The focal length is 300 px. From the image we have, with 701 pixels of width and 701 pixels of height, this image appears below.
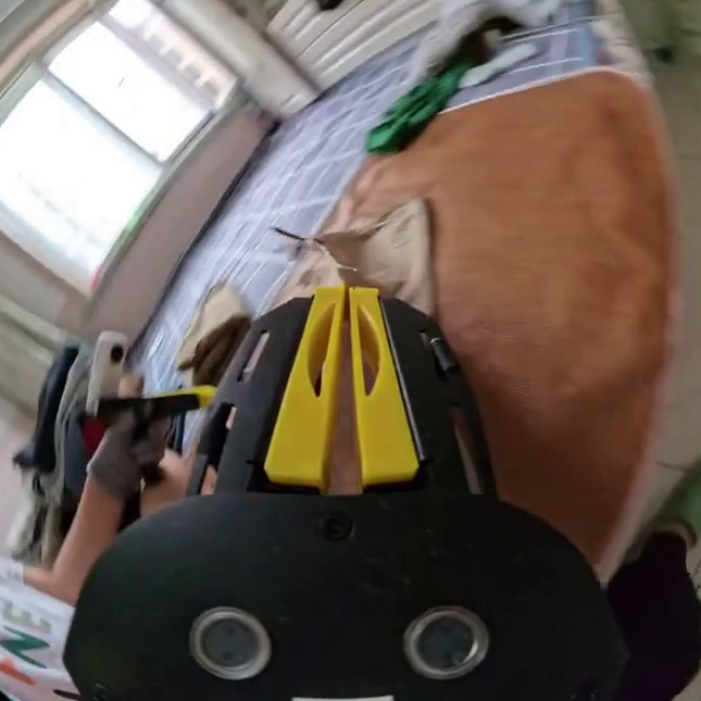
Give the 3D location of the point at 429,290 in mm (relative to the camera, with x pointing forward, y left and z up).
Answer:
(386, -104, 77)

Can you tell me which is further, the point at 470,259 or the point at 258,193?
the point at 258,193

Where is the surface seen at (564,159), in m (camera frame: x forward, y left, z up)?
(0.288, -0.287, 0.241)

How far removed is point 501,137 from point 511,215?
19.5cm

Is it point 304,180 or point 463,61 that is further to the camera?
point 304,180

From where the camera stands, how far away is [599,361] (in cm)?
20.8

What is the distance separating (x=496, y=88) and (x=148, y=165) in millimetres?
2360

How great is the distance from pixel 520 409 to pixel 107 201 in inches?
103.80

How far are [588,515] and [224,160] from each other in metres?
2.487

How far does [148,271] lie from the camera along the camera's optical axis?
1.827m

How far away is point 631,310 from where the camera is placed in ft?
0.644

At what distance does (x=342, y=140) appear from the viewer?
898 millimetres

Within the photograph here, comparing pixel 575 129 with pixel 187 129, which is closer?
pixel 575 129

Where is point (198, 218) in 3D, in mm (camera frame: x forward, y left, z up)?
(1889, 1105, 895)

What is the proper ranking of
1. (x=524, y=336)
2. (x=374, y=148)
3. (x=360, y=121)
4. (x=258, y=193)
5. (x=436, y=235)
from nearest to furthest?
(x=524, y=336) < (x=436, y=235) < (x=374, y=148) < (x=360, y=121) < (x=258, y=193)

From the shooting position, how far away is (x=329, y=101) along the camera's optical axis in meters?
1.311

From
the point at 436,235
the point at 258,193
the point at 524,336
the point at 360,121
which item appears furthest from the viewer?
the point at 258,193

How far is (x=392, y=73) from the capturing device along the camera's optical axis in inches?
35.54

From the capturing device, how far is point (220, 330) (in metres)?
0.671

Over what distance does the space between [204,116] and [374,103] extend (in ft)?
5.682

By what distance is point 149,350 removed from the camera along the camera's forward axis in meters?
1.572

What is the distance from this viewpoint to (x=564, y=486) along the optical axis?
7.76 inches

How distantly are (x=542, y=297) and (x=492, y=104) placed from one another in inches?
18.22
